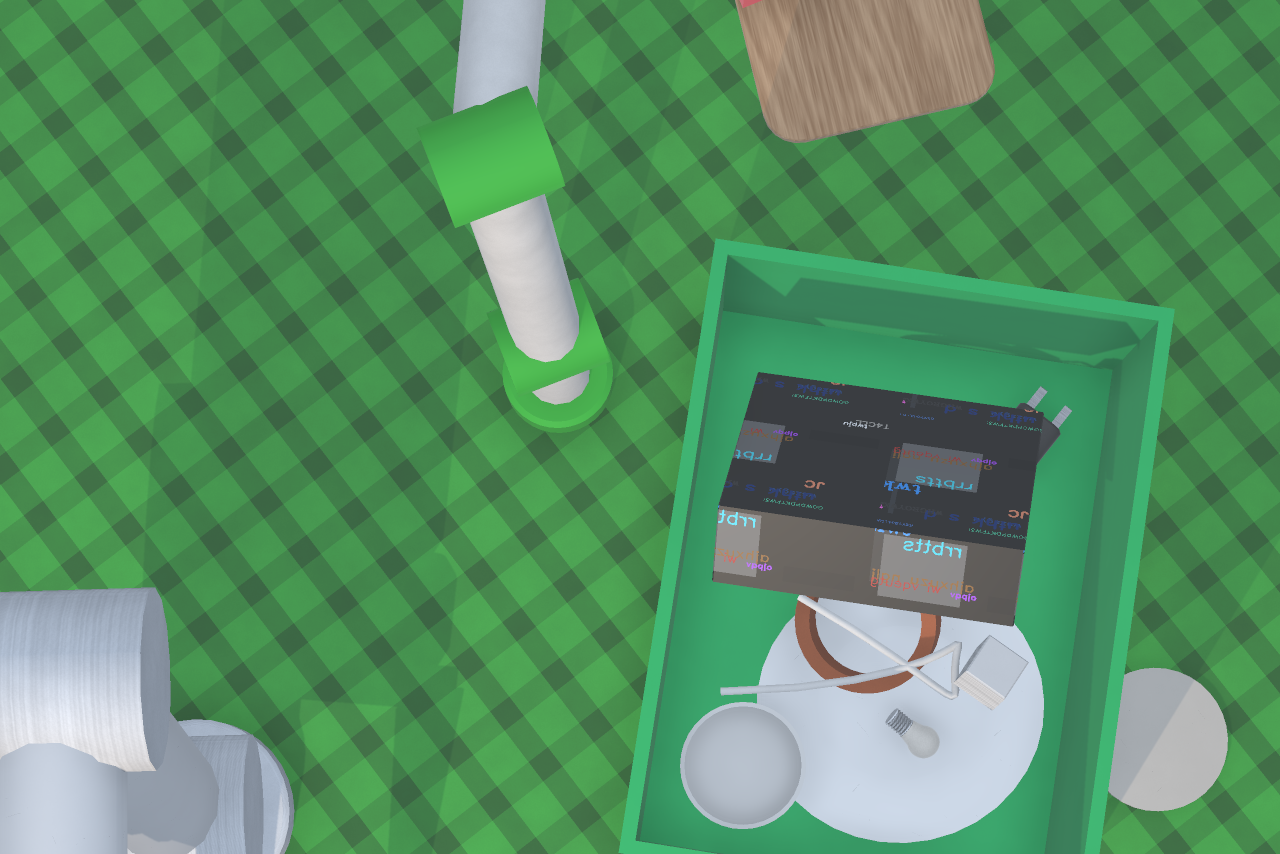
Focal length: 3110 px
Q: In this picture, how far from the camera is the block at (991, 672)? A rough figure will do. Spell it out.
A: two hundred two centimetres
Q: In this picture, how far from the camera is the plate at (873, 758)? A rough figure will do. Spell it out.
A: two hundred fifteen centimetres
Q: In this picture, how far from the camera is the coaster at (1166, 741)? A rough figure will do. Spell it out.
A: two hundred nineteen centimetres
